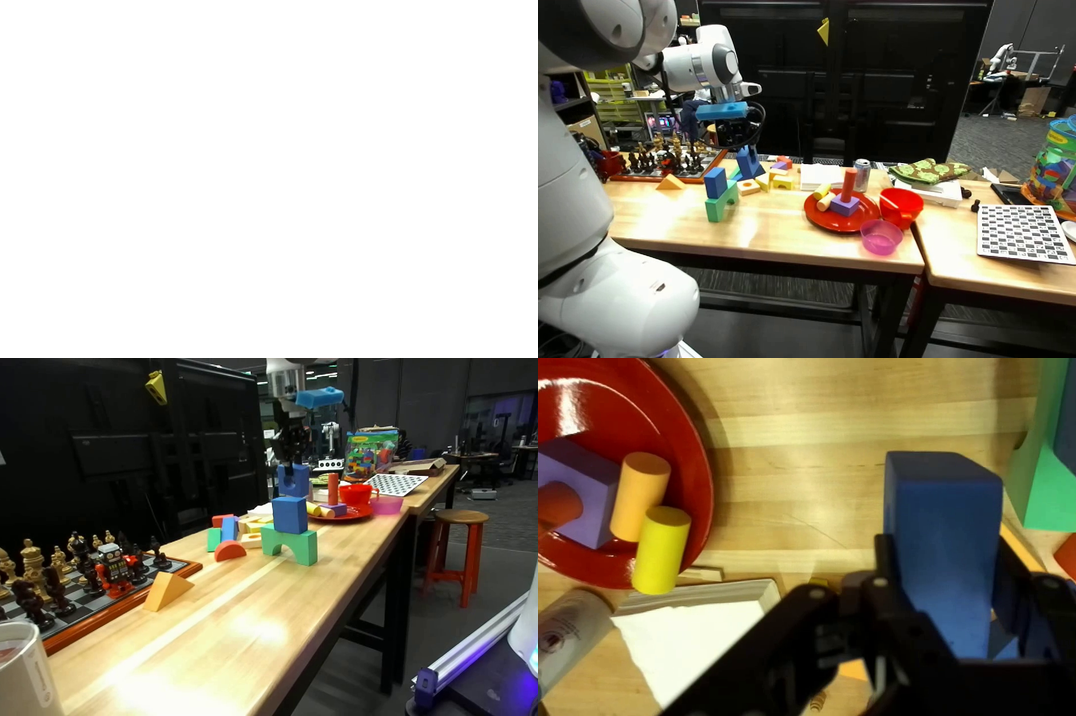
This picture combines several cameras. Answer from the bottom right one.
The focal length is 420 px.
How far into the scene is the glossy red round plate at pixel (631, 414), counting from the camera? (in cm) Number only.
36.7
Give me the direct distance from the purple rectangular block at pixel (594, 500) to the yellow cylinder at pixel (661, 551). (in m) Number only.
0.075
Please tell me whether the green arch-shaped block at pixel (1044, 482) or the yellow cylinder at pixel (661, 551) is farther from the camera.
yellow cylinder
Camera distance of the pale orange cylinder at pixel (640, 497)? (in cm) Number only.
36.1
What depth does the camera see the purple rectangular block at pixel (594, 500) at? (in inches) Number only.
14.5
